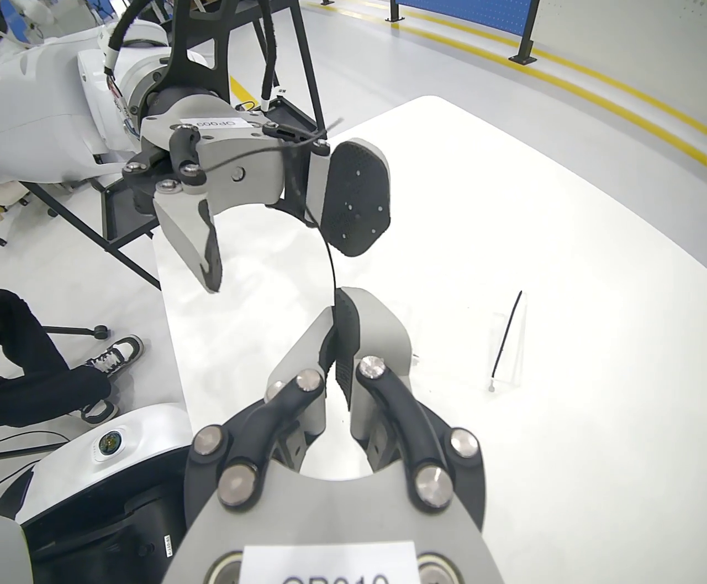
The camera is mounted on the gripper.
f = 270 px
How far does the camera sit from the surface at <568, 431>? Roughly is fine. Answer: Approx. 0.22 meters.
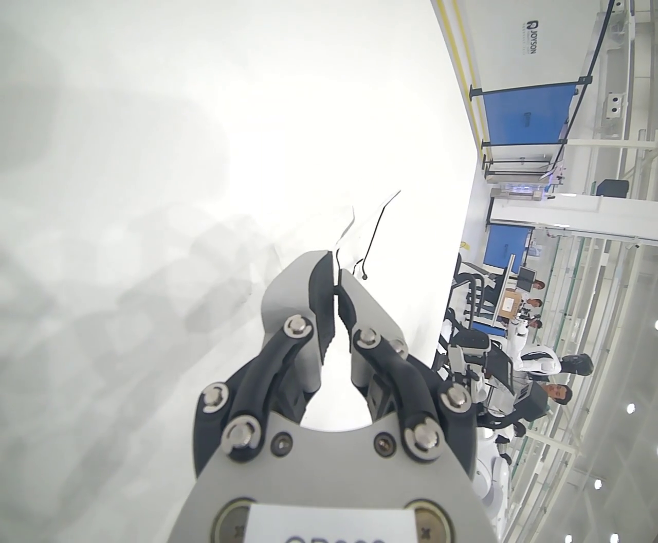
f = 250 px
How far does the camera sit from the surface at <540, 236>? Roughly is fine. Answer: Approx. 4.59 meters.
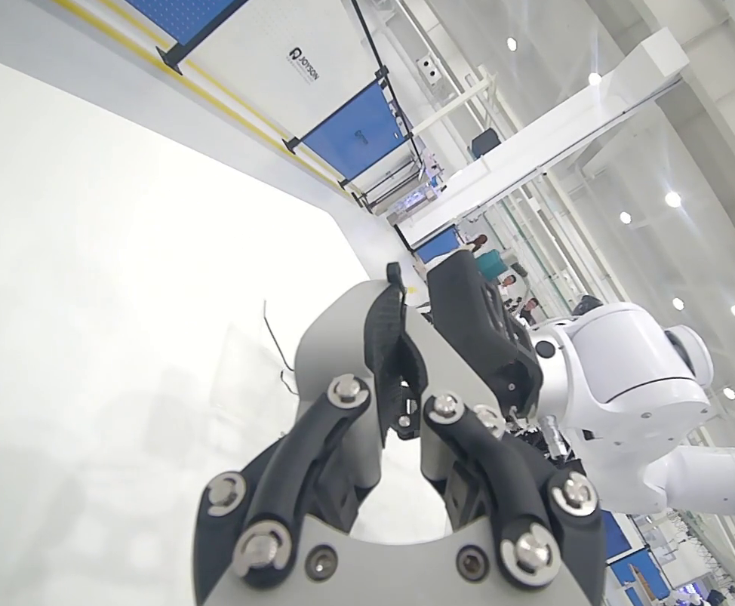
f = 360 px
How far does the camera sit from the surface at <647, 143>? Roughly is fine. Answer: Approx. 4.00 meters.
